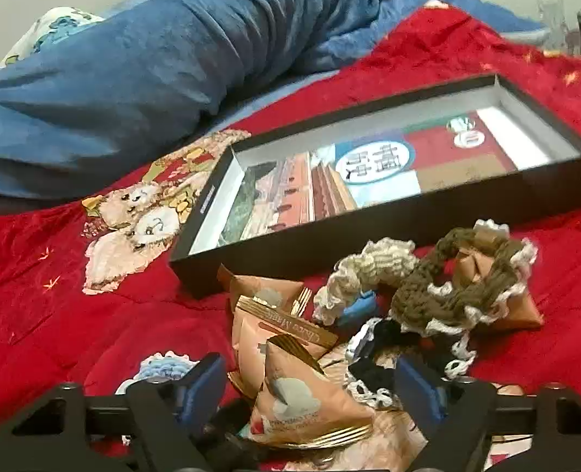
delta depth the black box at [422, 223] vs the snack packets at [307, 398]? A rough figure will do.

~10cm

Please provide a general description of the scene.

A shallow, dark-rimmed tray or box with a printed interior rests on patterned fabric, with blue fabric bunched up behind it. In front of it lie several shiny wrapped packets and some braided rope-like items. Dark gripper parts are visible along the lower edge of the view.

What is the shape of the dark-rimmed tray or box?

The dark-rimmed tray or box is rectangular.

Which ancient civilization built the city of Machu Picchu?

Machu Picchu was built by the Inca civilization.

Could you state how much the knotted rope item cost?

The price of the knotted rope item cannot be determined from the photo.

